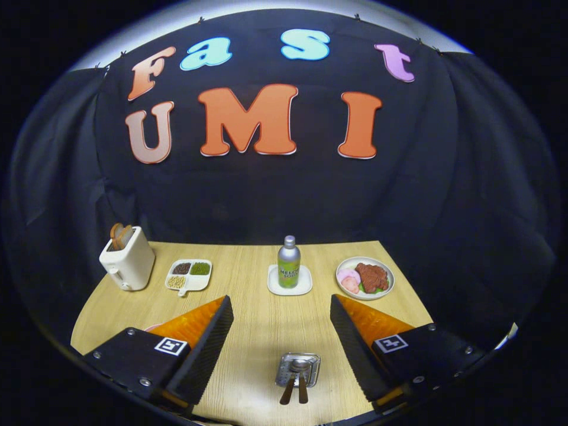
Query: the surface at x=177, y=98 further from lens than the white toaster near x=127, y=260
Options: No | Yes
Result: Yes
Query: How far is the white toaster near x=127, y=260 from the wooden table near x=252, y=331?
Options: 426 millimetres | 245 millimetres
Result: 426 millimetres
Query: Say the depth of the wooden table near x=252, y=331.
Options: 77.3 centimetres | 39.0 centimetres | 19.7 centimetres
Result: 39.0 centimetres
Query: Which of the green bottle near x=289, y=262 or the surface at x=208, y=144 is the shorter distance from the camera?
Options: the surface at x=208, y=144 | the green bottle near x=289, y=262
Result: the green bottle near x=289, y=262
